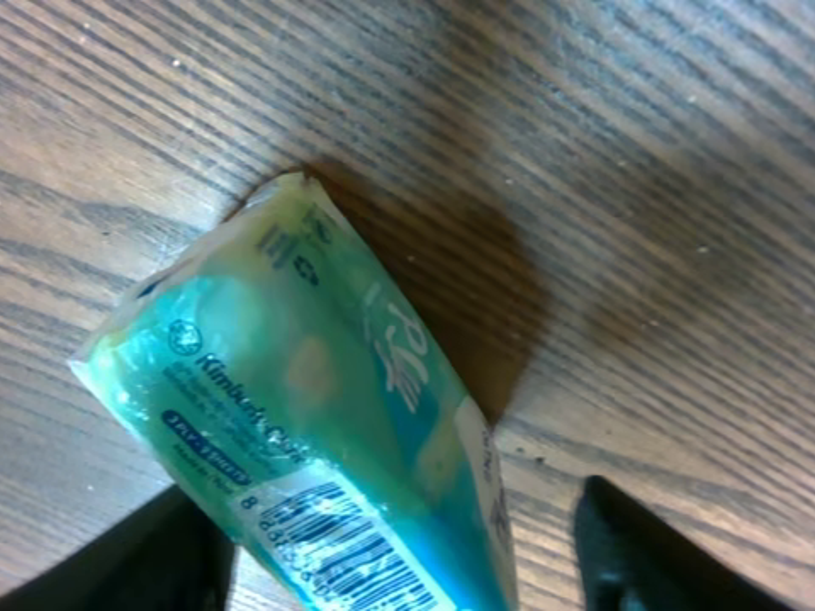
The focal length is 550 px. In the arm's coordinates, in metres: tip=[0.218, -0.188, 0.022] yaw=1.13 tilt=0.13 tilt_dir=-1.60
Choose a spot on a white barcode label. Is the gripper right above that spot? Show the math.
White barcode label: pixel (342, 557)
Spot straight below the gripper: (412, 387)
Offset right in the image ~ -0.005 m
Offset up in the image ~ 0.010 m, ignoring height (the point only appears below the landing spot because of the viewpoint)
Image right, in the arm's axes = (cos(yaw), sin(yaw)) = (cos(1.13), sin(1.13)) = (0.427, 0.904)
Image up, in the arm's axes = (-sin(yaw), cos(yaw)) = (-0.904, 0.427)
Move = offset right * image right + offset up * image up = -0.005 * (0.427, 0.904) + 0.010 * (-0.904, 0.427) = (-0.011, 0.000) m
Target = tip + move = (0.218, -0.188) + (-0.011, 0.000) = (0.207, -0.188) m
Distance to move = sqrt((-0.011)**2 + 0.000**2) = 0.011 m
Lined up (within 0.02 m)? 0.011 < 0.02, so yes
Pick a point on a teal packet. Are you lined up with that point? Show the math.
Teal packet: pixel (264, 364)
Spot straight below the gripper: (412, 387)
Offset right in the image ~ -0.013 m
Offset up in the image ~ 0.039 m
Image right, in the arm's axes = (cos(yaw), sin(yaw)) = (cos(1.13), sin(1.13)) = (0.427, 0.904)
Image up, in the arm's axes = (-sin(yaw), cos(yaw)) = (-0.904, 0.427)
Move = offset right * image right + offset up * image up = -0.013 * (0.427, 0.904) + 0.039 * (-0.904, 0.427) = (-0.041, 0.005) m
Target = tip + move = (0.218, -0.188) + (-0.041, 0.005) = (0.177, -0.183) m
Distance to move = sqrt((-0.041)**2 + 0.005**2) = 0.041 m
Lined up (within 0.02 m)? 0.041 >= 0.02, so no
